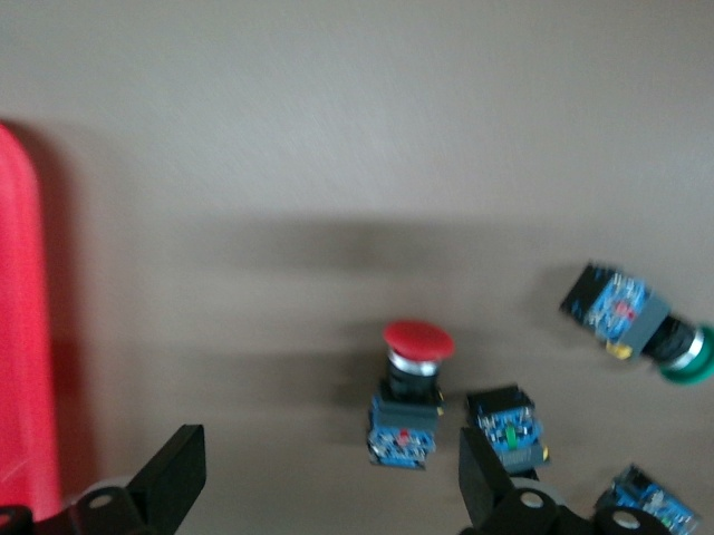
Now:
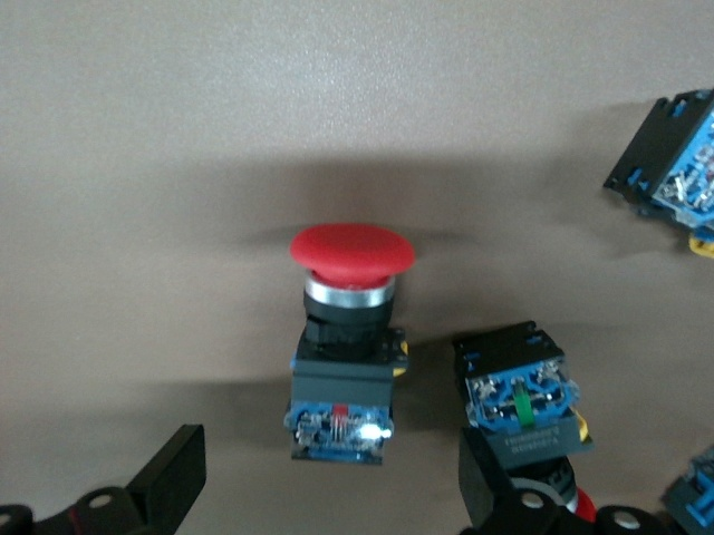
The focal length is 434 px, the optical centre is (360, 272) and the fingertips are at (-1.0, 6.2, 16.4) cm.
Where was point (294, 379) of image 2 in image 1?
[377, 412]
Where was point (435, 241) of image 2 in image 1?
[461, 334]
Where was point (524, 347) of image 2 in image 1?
[512, 399]
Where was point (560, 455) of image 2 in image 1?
[531, 468]
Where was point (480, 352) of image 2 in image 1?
[486, 401]
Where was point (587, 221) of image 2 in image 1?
[550, 326]
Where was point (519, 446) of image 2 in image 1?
[507, 461]
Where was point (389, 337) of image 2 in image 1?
[431, 391]
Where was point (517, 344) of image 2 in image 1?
[507, 398]
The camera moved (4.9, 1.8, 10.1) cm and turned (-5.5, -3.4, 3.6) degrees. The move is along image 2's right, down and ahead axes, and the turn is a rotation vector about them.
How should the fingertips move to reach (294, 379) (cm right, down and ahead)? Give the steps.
Match in image 1: (377, 412)
Lens distortion: small
Without the rotation = (377, 412) rotated by (5.5, 3.4, -3.6) degrees = (409, 366)
Shift in x = 409 − 294 = 115 px
Pixels from centre = 409 − 360 = 49 px
Depth = (focal length × move right − pixels from centre × move ahead) / shift = (434 × 4.9 − 49 × 10.1) / 115 = (2126.6 − 494.9) / 115 = 1631.7 / 115 = 14.2 cm
Right of the camera = (x − centre x) × depth / focal length = (294 − 360) × 14.2 / 434 = -2.2 cm
Down from the camera = (y − centre y) × depth / focal length = (379 − 272) × 14.2 / 434 = 3.5 cm
From the fingertips = (right, down, depth) − fingertips = (-2.2, 3.5, 14.2) − (-1.0, 6.2, 16.4) = (-1.2, -2.7, -2.2) cm
Between the fingers? no
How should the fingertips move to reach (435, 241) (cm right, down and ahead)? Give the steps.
Match in image 1: (461, 334)
Lens distortion: small
Without the rotation = (461, 334) rotated by (5.5, 3.4, -3.6) degrees = (490, 285)
Shift in x = 490 − 435 = 55 px
Pixels from centre = 490 − 360 = 130 px
Depth = (focal length × move right − pixels from centre × move ahead) / shift = (434 × 4.9 − 130 × 10.1) / 55 = (2126.6 − 1313) / 55 = 813.6 / 55 = 14.8 cm
Right of the camera = (x − centre x) × depth / focal length = (435 − 360) × 14.8 / 434 = 2.6 cm
Down from the camera = (y − centre y) × depth / focal length = (241 − 272) × 14.8 / 434 = -1.1 cm
From the fingertips = (right, down, depth) − fingertips = (2.6, -1.1, 14.8) − (-1.0, 6.2, 16.4) = (3.6, -7.3, -1.6) cm
Between the fingers? no
